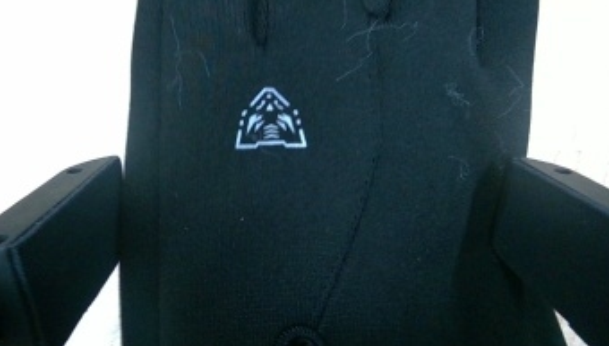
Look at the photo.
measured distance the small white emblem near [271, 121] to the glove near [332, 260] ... 35 mm
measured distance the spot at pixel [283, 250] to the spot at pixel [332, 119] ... 33 mm
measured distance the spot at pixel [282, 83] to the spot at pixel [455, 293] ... 64 mm
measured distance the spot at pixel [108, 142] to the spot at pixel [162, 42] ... 36 mm
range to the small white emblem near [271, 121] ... 92 mm
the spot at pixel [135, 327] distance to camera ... 89 mm
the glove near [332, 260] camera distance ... 88 mm
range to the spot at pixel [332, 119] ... 94 mm
